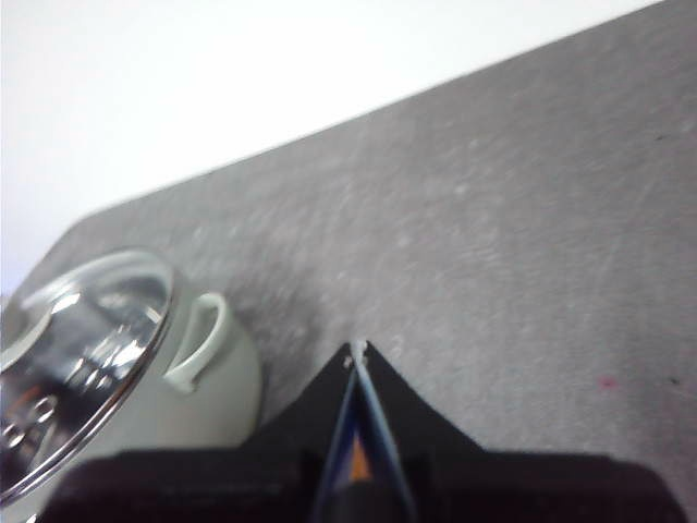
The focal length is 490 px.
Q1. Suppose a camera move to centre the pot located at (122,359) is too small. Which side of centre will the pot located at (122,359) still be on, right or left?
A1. left

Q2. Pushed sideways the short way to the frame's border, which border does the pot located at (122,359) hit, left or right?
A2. left

